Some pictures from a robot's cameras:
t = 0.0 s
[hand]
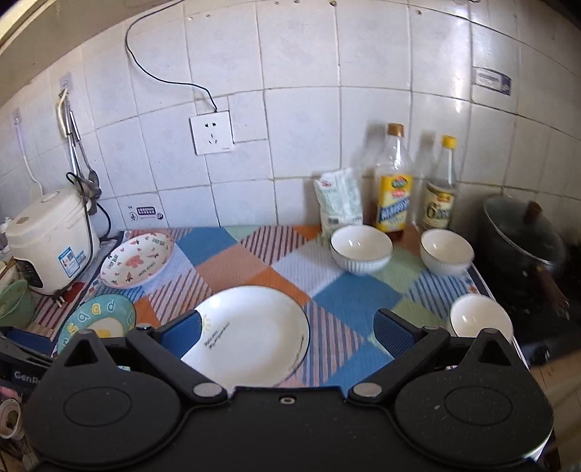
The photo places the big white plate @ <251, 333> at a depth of 406 mm.
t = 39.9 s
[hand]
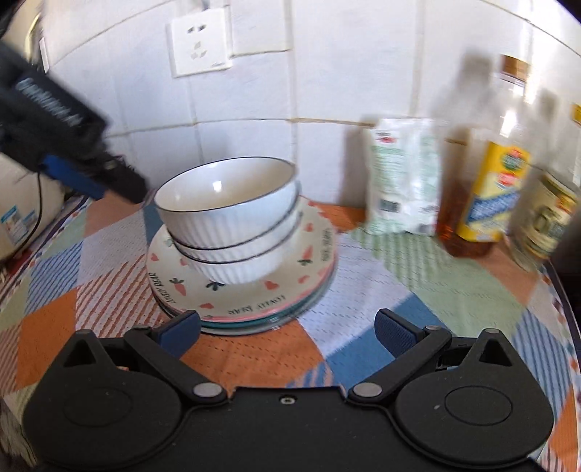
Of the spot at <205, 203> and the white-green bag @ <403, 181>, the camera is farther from the white-green bag @ <403, 181>.
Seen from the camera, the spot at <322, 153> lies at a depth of 343 mm.
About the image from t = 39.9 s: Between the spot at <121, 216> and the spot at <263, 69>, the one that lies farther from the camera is the spot at <121, 216>.
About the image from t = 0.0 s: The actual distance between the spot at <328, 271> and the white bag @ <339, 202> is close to 150 mm.
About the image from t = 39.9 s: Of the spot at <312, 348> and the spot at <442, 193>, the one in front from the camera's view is the spot at <312, 348>.
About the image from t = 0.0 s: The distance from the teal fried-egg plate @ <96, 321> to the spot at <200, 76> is 536 mm.
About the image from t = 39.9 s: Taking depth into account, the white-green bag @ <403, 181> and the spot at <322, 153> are 117 mm apart.
